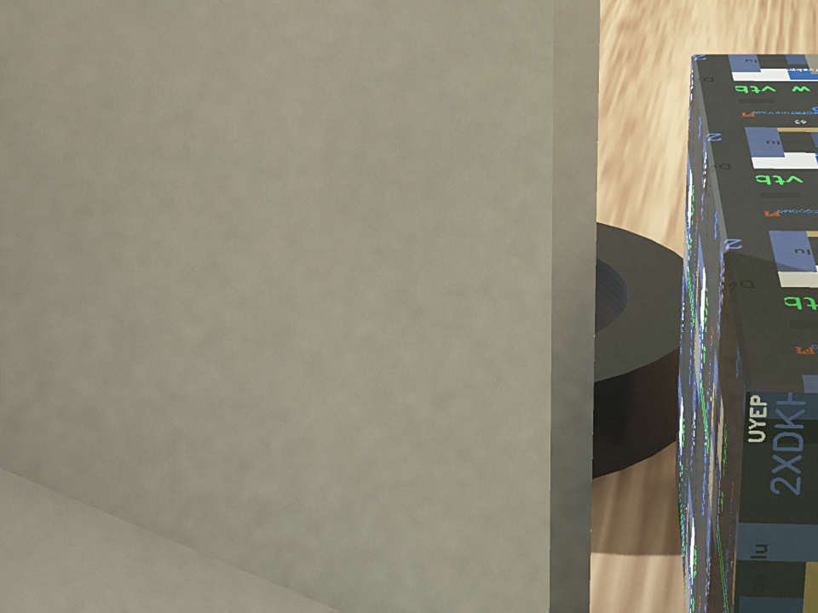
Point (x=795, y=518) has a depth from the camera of 24.0 centimeters.
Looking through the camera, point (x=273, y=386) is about 33.1 centimeters away.
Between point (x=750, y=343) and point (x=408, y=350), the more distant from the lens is point (x=408, y=350).
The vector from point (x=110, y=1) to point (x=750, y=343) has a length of 13.9 centimeters.
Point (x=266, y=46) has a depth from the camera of 30.4 centimeters.
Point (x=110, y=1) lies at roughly 32.4 centimeters from the camera.
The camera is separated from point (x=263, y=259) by 32.2 centimeters.
